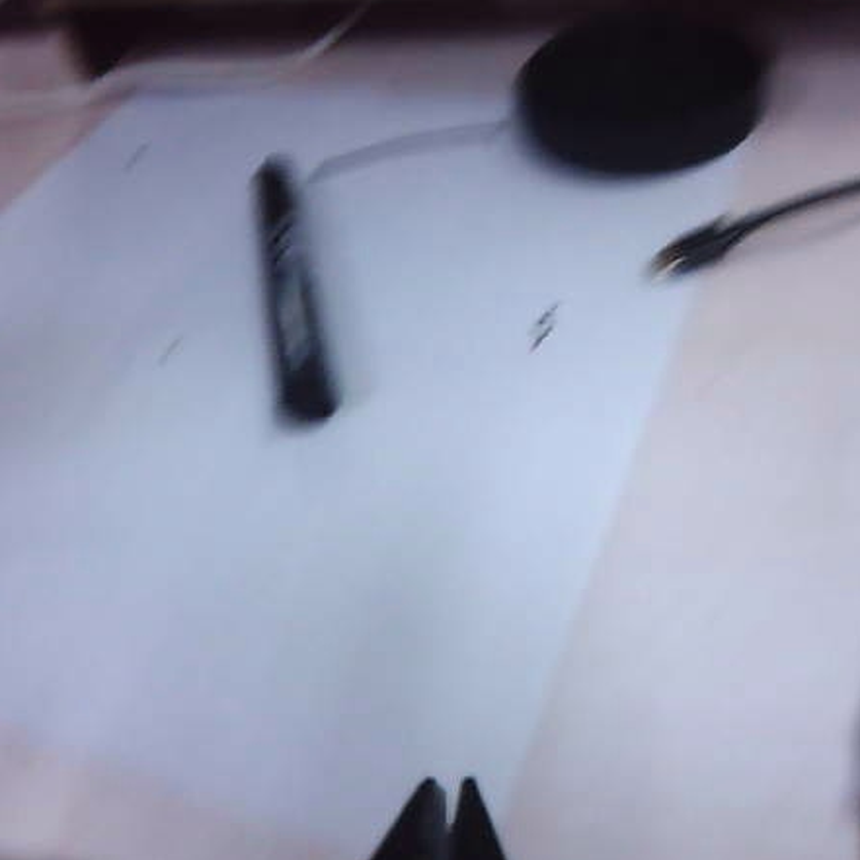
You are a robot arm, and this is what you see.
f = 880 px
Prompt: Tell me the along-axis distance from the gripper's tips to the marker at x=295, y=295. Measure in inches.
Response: 8.3

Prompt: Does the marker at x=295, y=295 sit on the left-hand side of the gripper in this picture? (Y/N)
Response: Y

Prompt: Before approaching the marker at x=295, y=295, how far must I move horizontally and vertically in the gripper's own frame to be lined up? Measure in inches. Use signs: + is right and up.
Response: -2.9, -1.1

